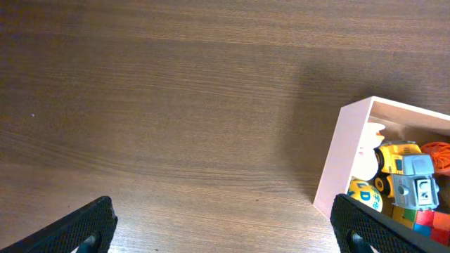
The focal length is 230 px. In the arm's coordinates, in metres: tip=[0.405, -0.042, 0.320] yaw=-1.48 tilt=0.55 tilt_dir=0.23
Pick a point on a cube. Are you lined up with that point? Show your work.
Cube: at (425, 216)
Where the gripper would land: (240, 161)
Gap right in the image: about 0.280 m
Gap up in the image: about -0.075 m
Image right, in the arm's axes = (cos(yaw), sin(yaw)) = (cos(-1.48), sin(-1.48)) = (0.091, -0.996)
Image up, in the arm's axes = (-sin(yaw), cos(yaw)) = (0.996, 0.091)
Move = gap right * image right + gap up * image up = 0.280 * (0.091, -0.996) + (-0.075) * (0.996, 0.091) = (-0.049, -0.286) m
Goal = tip + move = (0.405, -0.042) + (-0.049, -0.286) = (0.356, -0.328) m
Length of the move = sqrt((-0.049)^2 + (-0.286)^2) = 0.290 m
Lined up (within 0.02 m)? 0.290 >= 0.02, so no
